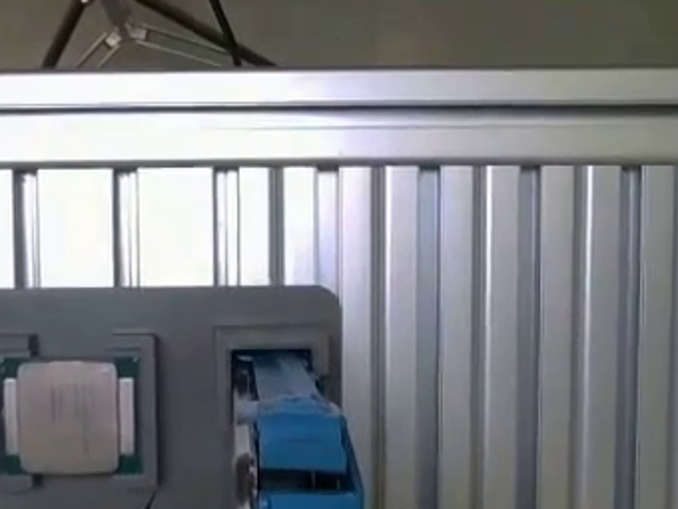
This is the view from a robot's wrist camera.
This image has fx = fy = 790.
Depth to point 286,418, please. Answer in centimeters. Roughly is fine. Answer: 17 cm
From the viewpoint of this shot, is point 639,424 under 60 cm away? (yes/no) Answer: Yes
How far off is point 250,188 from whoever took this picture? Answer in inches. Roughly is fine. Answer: 12 in
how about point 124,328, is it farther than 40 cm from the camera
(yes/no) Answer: No
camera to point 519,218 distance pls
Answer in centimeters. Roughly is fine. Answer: 33 cm
